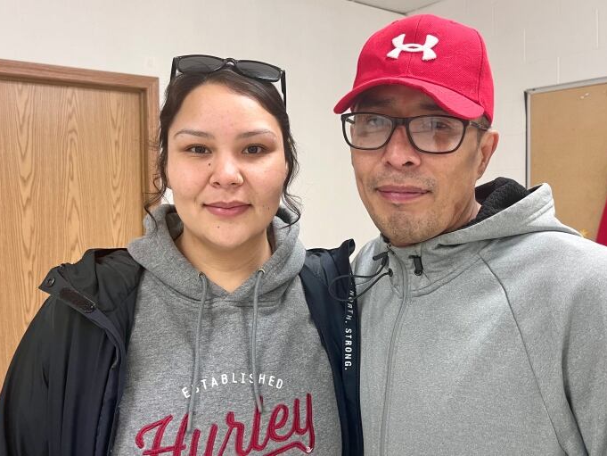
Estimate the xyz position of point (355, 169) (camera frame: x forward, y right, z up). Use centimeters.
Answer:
(113, 11, 12)

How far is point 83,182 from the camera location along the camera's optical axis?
2.56 meters

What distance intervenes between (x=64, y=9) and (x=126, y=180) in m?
0.80

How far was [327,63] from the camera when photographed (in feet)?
10.6

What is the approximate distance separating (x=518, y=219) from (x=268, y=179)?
19.6 inches

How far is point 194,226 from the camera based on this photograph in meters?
1.15

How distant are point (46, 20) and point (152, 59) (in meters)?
0.48

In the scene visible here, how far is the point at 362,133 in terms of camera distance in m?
1.09

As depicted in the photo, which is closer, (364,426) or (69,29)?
(364,426)

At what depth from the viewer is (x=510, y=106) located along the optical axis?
10.3ft

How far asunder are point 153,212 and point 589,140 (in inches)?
94.1

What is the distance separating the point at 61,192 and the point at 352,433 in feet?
6.29

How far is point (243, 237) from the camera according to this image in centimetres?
115

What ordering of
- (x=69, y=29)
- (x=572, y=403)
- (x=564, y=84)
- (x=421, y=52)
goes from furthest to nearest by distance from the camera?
1. (x=564, y=84)
2. (x=69, y=29)
3. (x=421, y=52)
4. (x=572, y=403)

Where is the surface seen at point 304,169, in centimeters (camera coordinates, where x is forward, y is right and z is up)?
(320, 1, 34)

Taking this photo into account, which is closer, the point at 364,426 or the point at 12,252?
the point at 364,426

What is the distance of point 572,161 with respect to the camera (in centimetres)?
286

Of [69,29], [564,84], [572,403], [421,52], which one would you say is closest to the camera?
[572,403]

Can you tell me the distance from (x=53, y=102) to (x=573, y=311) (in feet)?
7.69

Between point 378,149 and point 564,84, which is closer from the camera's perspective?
point 378,149

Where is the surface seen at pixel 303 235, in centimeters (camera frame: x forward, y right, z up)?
(315, 0, -4)

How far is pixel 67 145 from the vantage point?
8.25ft

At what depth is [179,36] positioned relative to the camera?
270 cm
